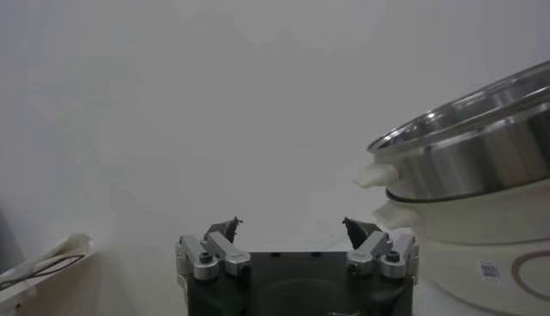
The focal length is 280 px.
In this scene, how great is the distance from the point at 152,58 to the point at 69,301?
0.611 m

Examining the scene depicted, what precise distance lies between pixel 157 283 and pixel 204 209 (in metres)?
0.231

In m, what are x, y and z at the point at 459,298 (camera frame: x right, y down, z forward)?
(0.240, 0.182, 0.367)

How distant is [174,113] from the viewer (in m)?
0.642

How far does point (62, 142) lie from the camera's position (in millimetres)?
666

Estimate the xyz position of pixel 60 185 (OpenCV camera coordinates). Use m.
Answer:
(-0.523, 0.063, 0.678)

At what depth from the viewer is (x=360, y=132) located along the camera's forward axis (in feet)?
2.105

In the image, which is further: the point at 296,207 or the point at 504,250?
the point at 296,207

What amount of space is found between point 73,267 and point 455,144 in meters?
0.767

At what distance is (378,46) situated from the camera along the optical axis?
2.182 ft

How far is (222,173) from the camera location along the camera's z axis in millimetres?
655

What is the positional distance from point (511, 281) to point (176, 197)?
61.2 centimetres

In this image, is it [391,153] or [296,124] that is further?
[296,124]

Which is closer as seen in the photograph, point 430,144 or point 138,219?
point 430,144

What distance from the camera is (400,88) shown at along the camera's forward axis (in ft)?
2.229

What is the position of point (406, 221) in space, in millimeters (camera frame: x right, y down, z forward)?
(171, 83, 372)

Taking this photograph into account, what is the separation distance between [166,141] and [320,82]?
14.78 inches

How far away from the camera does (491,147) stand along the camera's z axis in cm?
27.1

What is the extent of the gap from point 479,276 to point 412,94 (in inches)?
18.44

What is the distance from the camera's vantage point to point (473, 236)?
0.314 m

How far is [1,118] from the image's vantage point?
668mm
